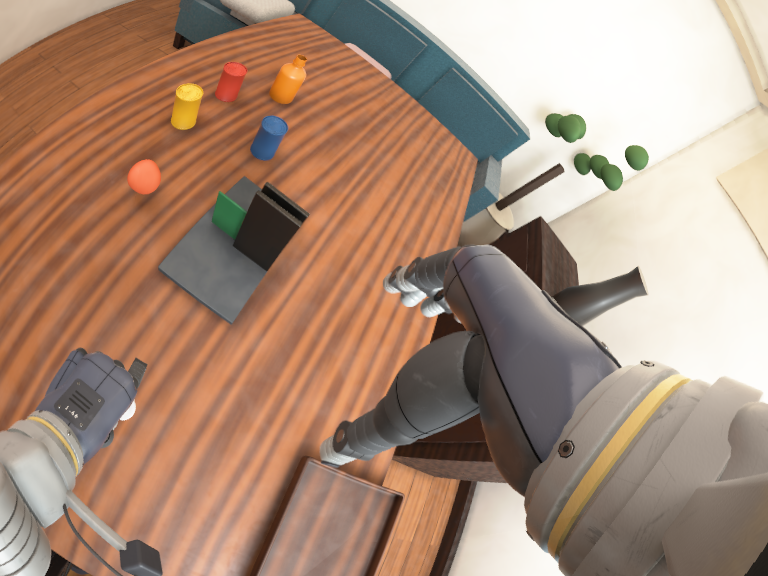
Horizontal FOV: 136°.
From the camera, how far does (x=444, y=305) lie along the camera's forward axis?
217 mm

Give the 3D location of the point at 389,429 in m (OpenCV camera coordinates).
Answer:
(0.002, 0.054, 0.116)

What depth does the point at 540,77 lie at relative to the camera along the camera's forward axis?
5.389 feet

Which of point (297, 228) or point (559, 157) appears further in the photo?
point (559, 157)

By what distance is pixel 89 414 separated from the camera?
0.169m

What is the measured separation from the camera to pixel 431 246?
871mm

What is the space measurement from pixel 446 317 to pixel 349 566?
133.3cm

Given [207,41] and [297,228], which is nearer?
[297,228]

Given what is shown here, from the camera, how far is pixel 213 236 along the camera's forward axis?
1.681 feet

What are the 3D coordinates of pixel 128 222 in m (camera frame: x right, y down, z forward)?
(-0.444, -0.114, 0.433)

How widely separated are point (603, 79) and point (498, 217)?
125.6 cm

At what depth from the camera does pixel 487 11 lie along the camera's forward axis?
4.676 feet

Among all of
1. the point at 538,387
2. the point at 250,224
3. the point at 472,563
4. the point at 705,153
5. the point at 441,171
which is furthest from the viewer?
the point at 705,153

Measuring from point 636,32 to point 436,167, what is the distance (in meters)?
1.805

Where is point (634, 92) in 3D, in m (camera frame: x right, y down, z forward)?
(1.657, -1.293, 1.408)

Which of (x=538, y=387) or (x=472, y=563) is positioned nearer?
(x=538, y=387)

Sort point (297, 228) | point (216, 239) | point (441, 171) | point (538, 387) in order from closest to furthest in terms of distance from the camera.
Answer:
point (538, 387) < point (297, 228) < point (216, 239) < point (441, 171)

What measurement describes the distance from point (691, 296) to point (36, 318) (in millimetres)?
2214

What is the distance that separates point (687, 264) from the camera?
1.186m

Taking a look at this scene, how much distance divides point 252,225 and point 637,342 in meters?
1.723

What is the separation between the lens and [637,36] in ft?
3.675

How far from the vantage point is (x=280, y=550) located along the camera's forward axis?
1.278 feet

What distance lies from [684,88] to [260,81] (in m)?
2.497
